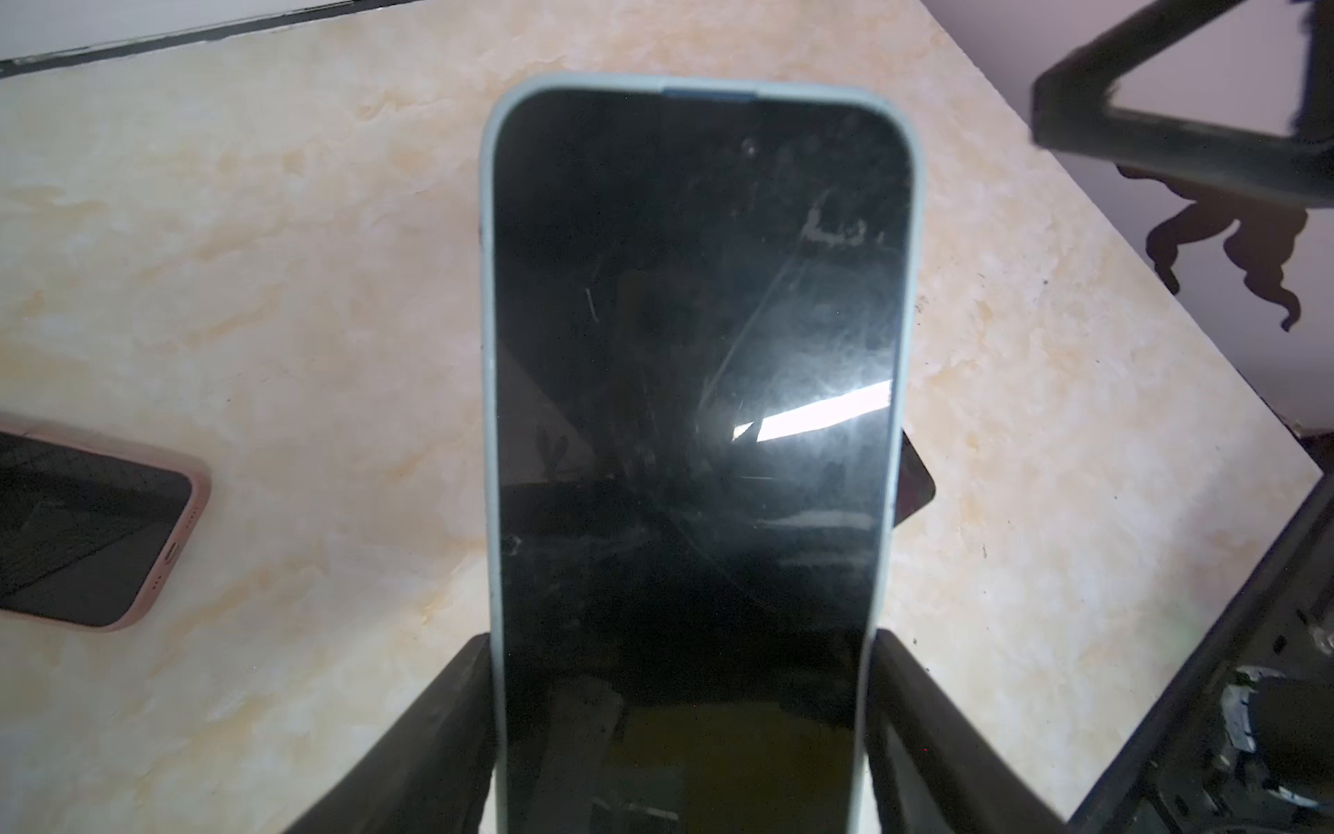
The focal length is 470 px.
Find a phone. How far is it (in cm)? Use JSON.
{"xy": [701, 215], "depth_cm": 7.5}
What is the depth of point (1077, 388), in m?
0.39
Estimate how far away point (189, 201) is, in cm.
29.4
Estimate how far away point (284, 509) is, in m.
0.25
